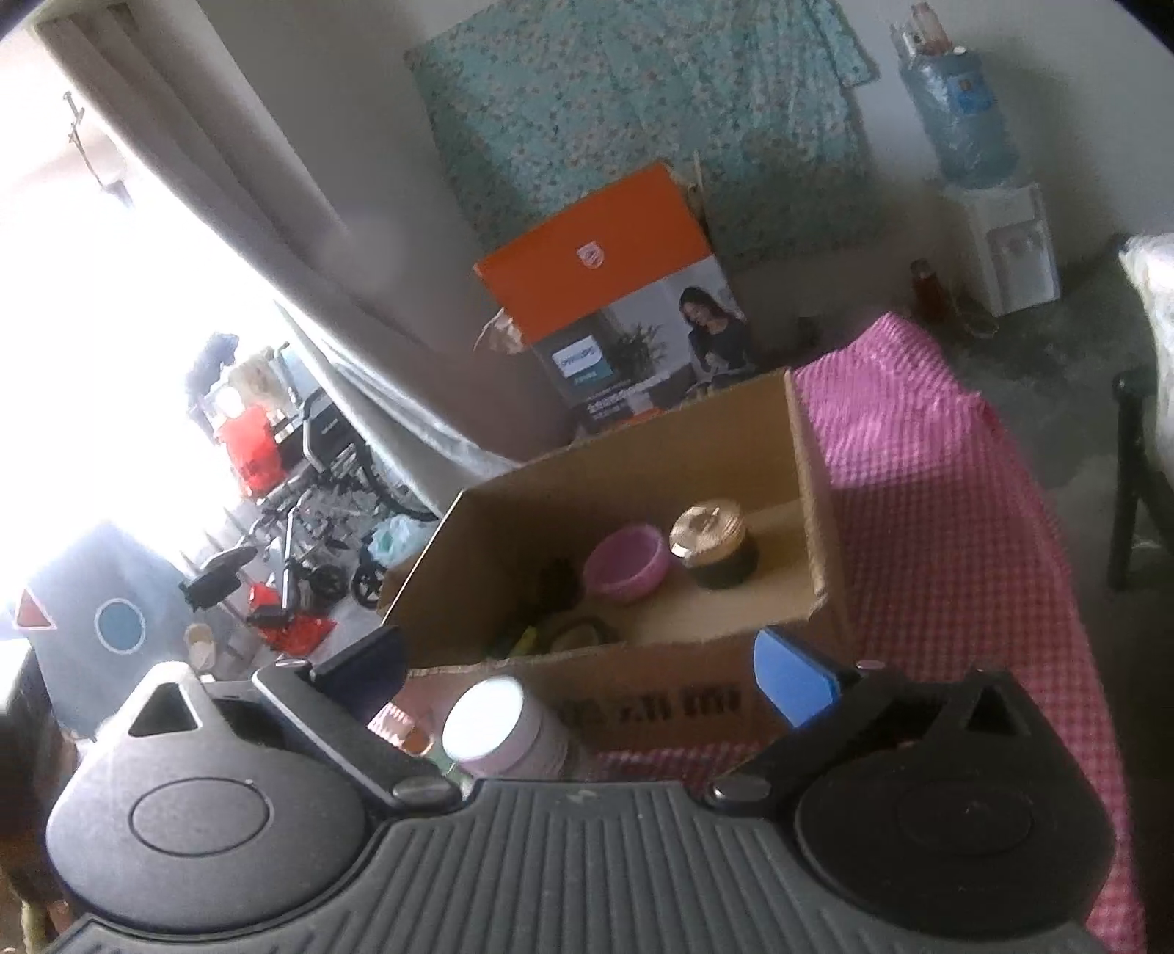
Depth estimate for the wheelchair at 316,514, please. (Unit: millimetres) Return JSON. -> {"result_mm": 1564}
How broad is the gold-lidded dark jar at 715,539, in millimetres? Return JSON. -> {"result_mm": 49}
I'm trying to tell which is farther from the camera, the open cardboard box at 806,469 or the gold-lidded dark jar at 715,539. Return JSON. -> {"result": "gold-lidded dark jar"}
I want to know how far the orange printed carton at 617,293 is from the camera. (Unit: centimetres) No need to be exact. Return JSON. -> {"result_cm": 96}
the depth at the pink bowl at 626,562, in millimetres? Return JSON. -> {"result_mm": 419}
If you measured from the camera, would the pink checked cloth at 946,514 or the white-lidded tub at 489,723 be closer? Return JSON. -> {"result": "white-lidded tub"}
